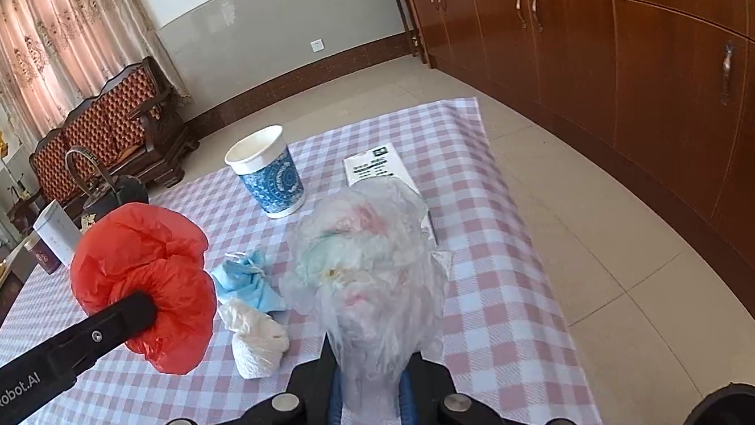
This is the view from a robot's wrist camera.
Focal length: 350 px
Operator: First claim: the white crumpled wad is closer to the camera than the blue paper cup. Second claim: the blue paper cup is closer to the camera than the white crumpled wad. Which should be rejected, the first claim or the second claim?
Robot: the second claim
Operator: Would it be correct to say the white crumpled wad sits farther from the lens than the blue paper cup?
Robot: no
